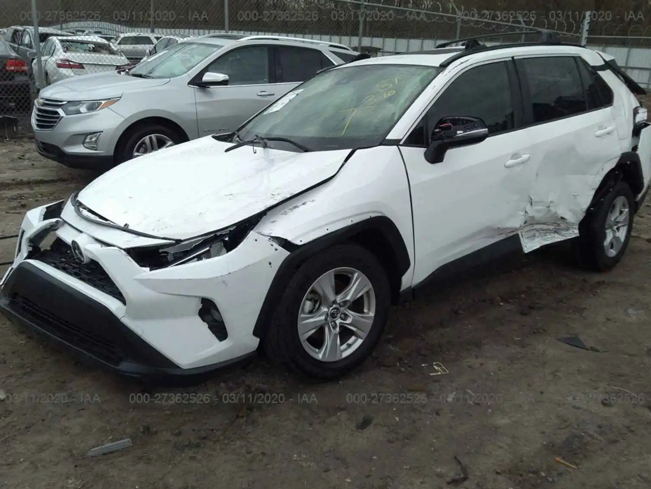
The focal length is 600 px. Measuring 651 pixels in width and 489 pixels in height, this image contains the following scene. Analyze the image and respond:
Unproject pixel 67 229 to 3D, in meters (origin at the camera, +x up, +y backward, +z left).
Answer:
(0.08, -3.32, 1.42)

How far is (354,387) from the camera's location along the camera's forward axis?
3.39 m

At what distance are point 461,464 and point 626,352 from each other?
5.64 feet

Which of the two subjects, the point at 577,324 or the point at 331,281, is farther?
the point at 577,324

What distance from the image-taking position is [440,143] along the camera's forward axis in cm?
349

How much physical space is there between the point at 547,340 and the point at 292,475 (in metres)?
2.11

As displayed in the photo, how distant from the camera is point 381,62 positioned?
4.33 m

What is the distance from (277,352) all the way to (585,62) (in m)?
3.60

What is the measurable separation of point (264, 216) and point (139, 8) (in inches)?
447

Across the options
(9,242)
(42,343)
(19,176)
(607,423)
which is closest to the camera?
(607,423)

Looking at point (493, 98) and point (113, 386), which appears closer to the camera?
point (113, 386)

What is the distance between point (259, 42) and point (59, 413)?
5.91 meters

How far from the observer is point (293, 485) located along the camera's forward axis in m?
2.66

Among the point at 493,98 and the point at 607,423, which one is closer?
the point at 607,423

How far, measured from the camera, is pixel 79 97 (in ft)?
22.6

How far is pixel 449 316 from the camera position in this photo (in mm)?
4297

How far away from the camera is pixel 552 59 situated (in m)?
4.56

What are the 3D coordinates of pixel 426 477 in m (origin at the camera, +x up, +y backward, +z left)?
(-1.06, -2.72, -0.46)

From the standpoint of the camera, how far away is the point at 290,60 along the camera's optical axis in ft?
26.6

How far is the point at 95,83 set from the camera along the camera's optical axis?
7341mm

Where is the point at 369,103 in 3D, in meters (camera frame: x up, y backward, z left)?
(0.91, -3.87, -0.29)

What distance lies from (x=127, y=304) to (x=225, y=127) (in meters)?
5.14

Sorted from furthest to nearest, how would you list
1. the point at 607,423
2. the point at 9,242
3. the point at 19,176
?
the point at 19,176, the point at 9,242, the point at 607,423
